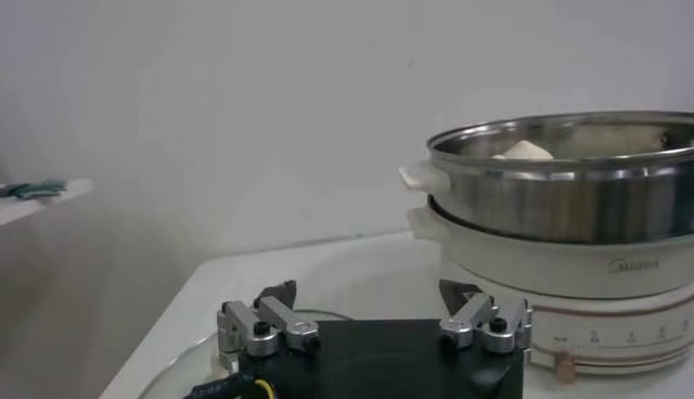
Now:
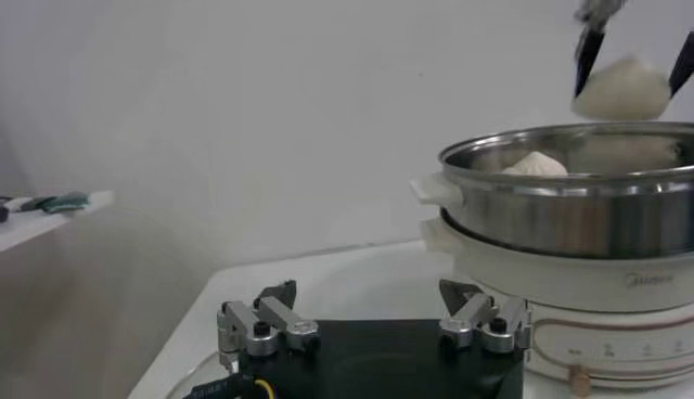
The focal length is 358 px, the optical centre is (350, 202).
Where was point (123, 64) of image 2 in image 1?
[103, 47]
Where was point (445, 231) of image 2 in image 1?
[432, 219]
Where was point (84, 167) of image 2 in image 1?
[62, 154]
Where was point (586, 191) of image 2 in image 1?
[573, 175]
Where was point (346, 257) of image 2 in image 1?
[333, 248]
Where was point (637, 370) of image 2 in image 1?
[620, 356]
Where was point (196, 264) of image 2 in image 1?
[181, 254]
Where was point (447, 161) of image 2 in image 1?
[435, 147]
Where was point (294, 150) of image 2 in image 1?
[281, 139]
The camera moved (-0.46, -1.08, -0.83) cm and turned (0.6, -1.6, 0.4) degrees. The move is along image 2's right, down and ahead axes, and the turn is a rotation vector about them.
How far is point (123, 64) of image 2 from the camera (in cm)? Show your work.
Match in image 1: (103, 47)
Lens distortion: small
Corrected for the turn = (103, 47) rotated by (-0.6, 1.6, -0.4) degrees = (117, 56)
Parallax in y = 56 - 64 = -8 px, too small to triangulate
Depth by eye ~ 63.1 cm
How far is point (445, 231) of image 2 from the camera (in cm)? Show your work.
Match in image 1: (432, 219)
Lens distortion: small
Corrected for the turn = (432, 219) rotated by (-0.6, 1.6, -0.4) degrees = (443, 222)
Parallax in y = 222 - 231 = -9 px, too small to triangulate
Depth by eye ~ 42.1 cm
